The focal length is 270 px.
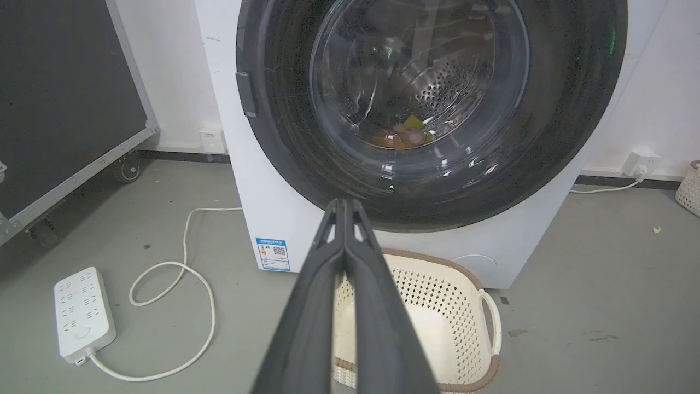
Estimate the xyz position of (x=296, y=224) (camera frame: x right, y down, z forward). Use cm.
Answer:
(-10.7, 7.1, 56.7)

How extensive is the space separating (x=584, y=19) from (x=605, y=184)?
1.055 metres

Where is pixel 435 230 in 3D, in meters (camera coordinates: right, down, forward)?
(0.158, 0.070, 0.480)

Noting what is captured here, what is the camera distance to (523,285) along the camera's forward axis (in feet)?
2.214

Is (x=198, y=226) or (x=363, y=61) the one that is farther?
(x=198, y=226)

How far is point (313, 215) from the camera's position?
0.548m

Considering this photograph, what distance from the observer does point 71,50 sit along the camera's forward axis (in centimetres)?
72.3

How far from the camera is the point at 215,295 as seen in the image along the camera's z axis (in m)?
0.647

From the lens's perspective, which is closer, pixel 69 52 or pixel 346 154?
pixel 346 154

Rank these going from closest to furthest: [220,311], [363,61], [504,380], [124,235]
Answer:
[363,61], [504,380], [220,311], [124,235]

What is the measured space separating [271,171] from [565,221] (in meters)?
0.956

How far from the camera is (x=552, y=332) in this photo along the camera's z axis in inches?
22.67

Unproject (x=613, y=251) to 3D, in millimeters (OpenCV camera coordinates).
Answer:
(793, 180, 758)

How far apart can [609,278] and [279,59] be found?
0.956 m

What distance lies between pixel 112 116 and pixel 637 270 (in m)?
1.699

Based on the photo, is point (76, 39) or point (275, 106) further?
point (76, 39)

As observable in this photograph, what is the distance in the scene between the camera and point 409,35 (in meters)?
0.376

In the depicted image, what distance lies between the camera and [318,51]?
388 millimetres

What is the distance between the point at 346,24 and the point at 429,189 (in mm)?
279

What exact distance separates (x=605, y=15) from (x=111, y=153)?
1.264m

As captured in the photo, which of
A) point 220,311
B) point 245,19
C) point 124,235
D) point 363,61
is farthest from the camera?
point 124,235

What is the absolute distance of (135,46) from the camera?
0.922 metres

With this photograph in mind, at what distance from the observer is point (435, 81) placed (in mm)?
411
